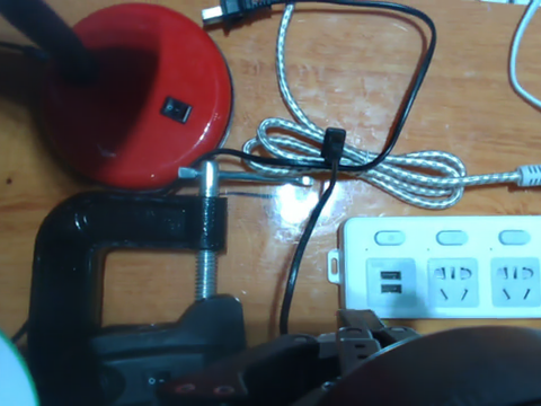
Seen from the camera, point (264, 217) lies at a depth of 386 mm.
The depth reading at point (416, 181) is 368 mm.
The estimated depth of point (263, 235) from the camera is 385 mm.
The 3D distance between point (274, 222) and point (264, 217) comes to 9 mm.
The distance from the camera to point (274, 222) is 385 mm.
